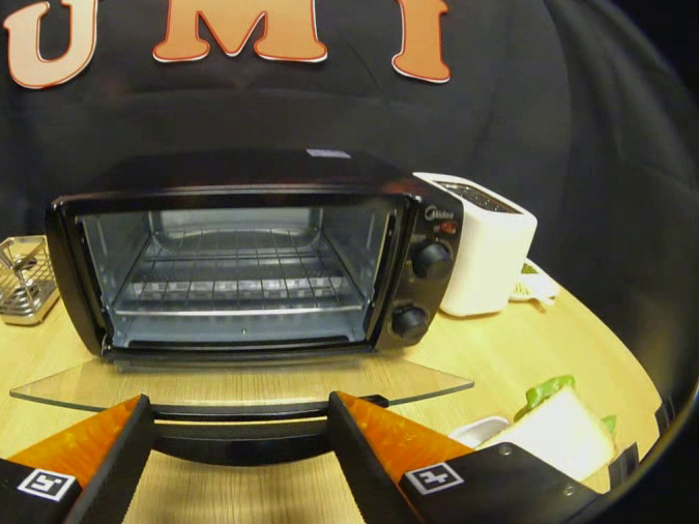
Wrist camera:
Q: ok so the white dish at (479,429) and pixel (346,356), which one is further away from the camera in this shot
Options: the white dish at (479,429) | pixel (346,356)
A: pixel (346,356)
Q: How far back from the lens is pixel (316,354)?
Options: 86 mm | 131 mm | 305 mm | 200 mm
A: 305 mm
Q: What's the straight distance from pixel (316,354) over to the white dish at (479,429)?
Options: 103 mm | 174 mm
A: 174 mm
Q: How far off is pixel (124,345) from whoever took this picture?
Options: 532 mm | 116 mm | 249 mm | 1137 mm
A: 249 mm
